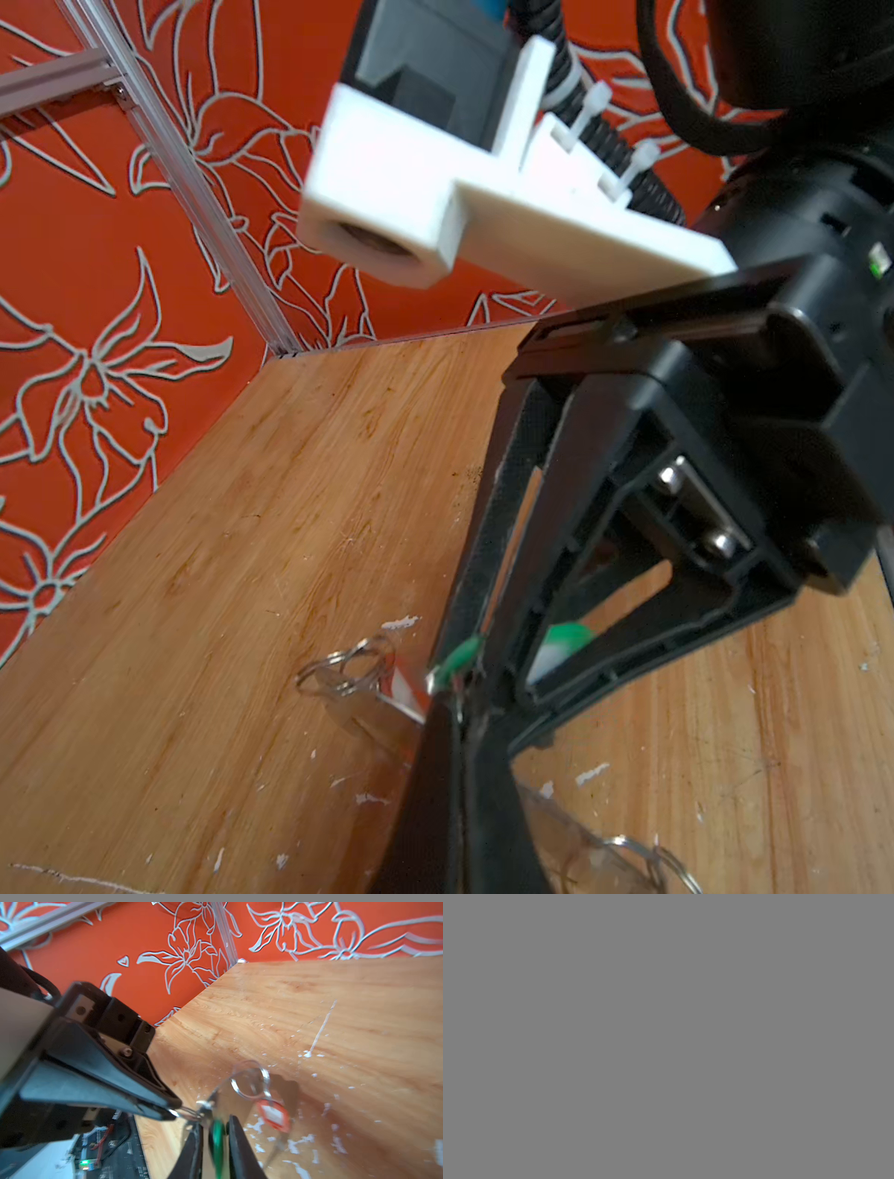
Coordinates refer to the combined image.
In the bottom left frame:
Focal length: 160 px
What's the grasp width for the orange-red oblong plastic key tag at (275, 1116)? I'd say 37 millimetres.
